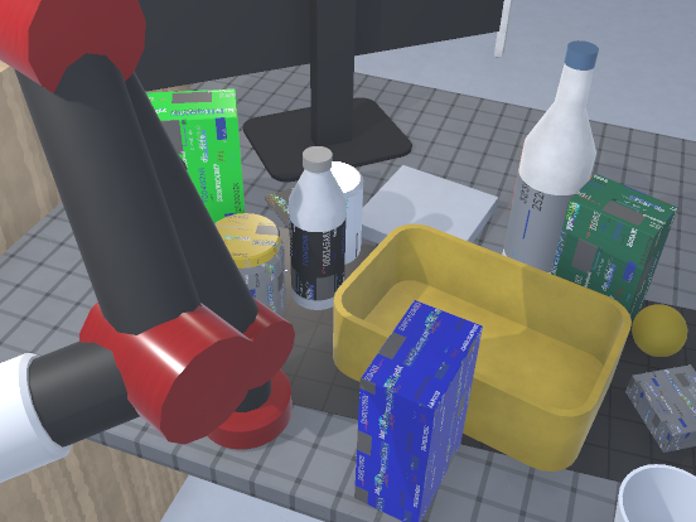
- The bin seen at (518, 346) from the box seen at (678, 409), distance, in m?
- 0.173 metres.
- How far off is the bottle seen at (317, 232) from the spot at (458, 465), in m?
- 0.272 metres.
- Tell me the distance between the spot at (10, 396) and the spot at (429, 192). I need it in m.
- 0.689 metres.
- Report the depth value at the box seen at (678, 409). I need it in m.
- 0.752 metres.
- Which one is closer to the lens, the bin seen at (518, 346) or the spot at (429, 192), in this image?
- The bin seen at (518, 346).
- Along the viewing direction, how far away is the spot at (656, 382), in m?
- 0.777 metres.
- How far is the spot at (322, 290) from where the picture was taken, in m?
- 0.864 metres.
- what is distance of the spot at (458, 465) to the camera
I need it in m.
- 0.734 metres.
